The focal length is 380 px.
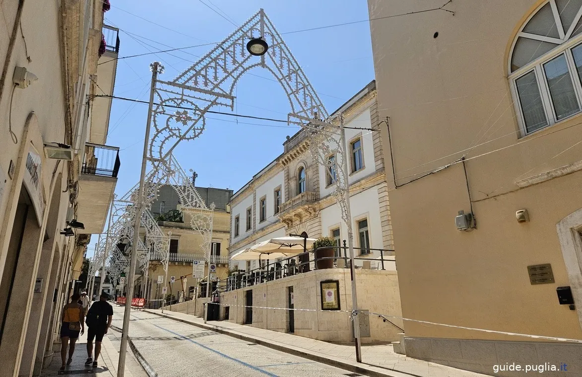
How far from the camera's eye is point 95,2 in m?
8.62

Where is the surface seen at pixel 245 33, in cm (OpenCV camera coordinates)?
(-119, -408, 995)

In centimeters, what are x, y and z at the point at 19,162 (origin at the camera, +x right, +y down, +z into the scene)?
(-256, -24, 356)

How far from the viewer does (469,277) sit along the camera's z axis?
7.89 m

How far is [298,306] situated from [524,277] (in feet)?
26.7

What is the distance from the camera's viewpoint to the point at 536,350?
6.52 metres

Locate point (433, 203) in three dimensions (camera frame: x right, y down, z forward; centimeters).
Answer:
(333, 35, 884)

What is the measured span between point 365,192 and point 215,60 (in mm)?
11100

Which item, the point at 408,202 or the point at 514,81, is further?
the point at 408,202

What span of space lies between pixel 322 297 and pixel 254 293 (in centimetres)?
596

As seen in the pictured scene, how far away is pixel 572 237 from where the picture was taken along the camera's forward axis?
20.5 ft

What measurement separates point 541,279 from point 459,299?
182 centimetres

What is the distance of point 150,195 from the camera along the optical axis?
8.02 meters

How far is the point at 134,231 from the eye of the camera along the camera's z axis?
7102 millimetres

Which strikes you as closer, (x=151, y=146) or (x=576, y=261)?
(x=576, y=261)

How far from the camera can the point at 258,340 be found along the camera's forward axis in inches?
493

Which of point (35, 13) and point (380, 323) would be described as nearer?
point (35, 13)

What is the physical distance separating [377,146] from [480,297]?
36.1 feet

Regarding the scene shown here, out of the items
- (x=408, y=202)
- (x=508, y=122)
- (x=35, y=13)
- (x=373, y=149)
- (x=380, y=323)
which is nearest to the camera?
(x=35, y=13)

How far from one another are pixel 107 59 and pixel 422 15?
8972 mm

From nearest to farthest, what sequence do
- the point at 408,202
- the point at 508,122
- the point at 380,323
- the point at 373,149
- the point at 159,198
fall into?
the point at 508,122 → the point at 408,202 → the point at 380,323 → the point at 373,149 → the point at 159,198

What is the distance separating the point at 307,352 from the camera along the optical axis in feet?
32.4

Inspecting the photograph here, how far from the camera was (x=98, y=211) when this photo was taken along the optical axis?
42.6 feet
